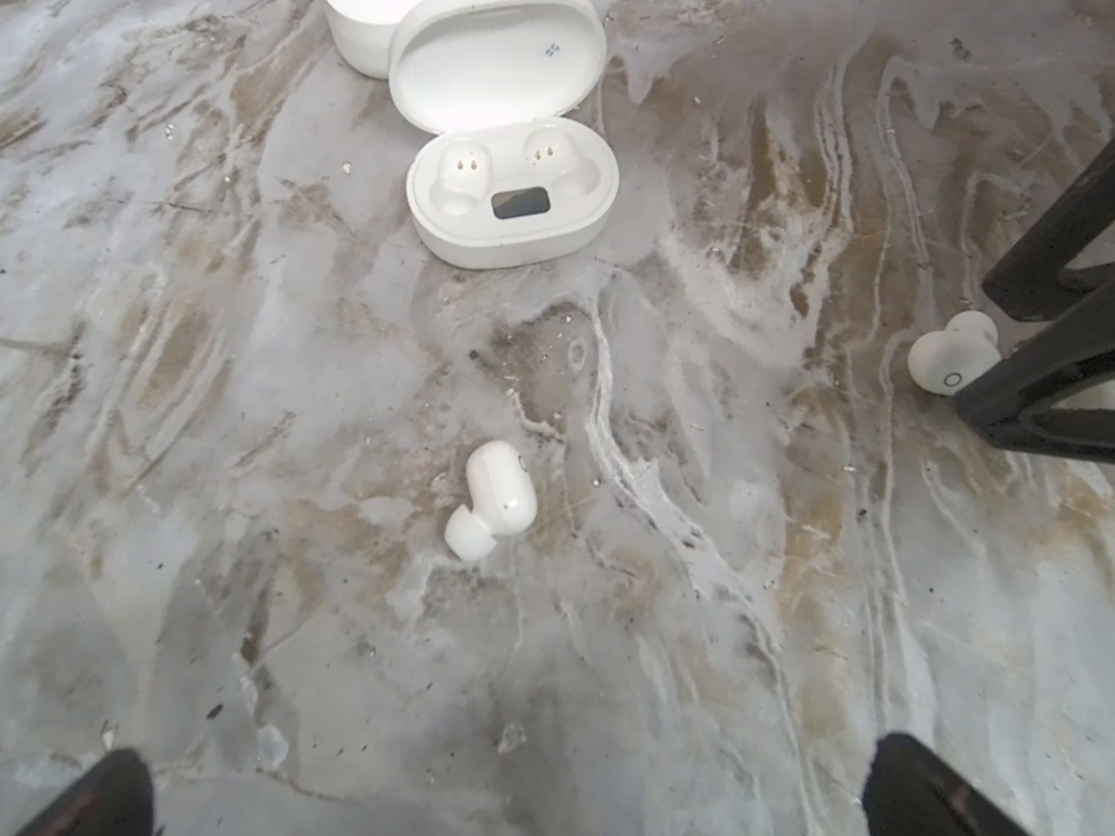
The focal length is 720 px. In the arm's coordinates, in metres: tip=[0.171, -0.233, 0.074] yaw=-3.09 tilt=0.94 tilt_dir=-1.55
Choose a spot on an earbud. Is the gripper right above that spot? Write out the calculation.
Earbud: at (501, 508)
Going straight down, the gripper lands at: (488, 792)
Gap right in the picture ≈ 0.003 m
Gap up in the picture ≈ 0.054 m
Picture right, in the arm's axes = (cos(yaw), sin(yaw)) = (cos(-3.09), sin(-3.09)) = (-0.999, -0.052)
Picture up, in the arm's axes = (-sin(yaw), cos(yaw)) = (0.052, -0.999)
Move = gap right · picture right + gap up · picture up = 0.003 · (-0.999, -0.052) + 0.054 · (0.052, -0.999) = (0.000, -0.054) m
New position = tip + move = (0.171, -0.233) + (0.000, -0.054) = (0.171, -0.287) m
Length of the move = √(0.000² + (-0.054)²) = 0.054 m
Lined up (within 0.02 m)? 0.054 ≥ 0.02, so no
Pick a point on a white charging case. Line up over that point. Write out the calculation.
White charging case: at (501, 46)
Going straight down, the gripper lands at: (488, 792)
Gap right in the picture ≈ 0.003 m
Gap up in the picture ≈ 0.165 m
Picture right, in the arm's axes = (cos(yaw), sin(yaw)) = (cos(-3.09), sin(-3.09)) = (-0.999, -0.052)
Picture up, in the arm's axes = (-sin(yaw), cos(yaw)) = (0.052, -0.999)
Move = gap right · picture right + gap up · picture up = 0.003 · (-0.999, -0.052) + 0.165 · (0.052, -0.999) = (0.006, -0.165) m
New position = tip + move = (0.171, -0.233) + (0.006, -0.165) = (0.177, -0.398) m
Length of the move = √(0.006² + (-0.165)²) = 0.165 m
Already lined up (within 0.02 m)? 0.165 ≥ 0.02, so no
